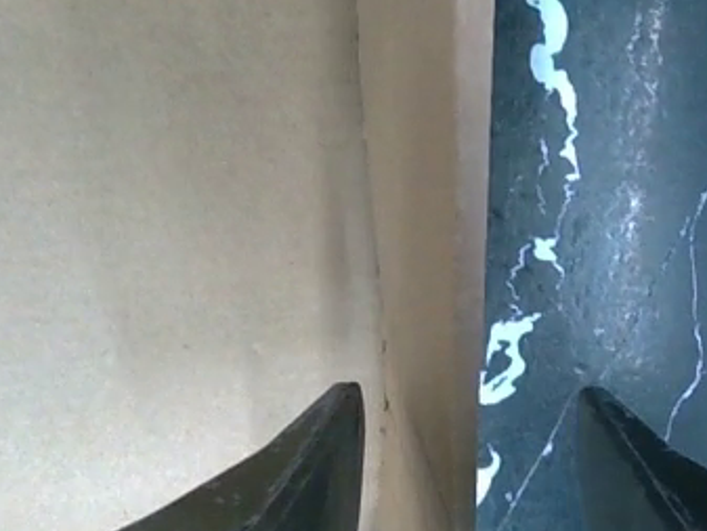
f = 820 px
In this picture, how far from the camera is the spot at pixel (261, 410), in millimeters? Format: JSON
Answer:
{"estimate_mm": 171}
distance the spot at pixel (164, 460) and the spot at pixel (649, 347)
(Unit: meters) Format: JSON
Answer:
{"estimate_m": 0.106}
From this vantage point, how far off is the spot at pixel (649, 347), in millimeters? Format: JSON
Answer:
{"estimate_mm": 176}
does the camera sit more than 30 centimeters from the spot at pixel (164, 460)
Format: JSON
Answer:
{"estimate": false}
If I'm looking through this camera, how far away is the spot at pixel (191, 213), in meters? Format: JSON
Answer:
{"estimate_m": 0.156}
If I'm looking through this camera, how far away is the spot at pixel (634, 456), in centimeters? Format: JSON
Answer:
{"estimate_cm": 10.1}
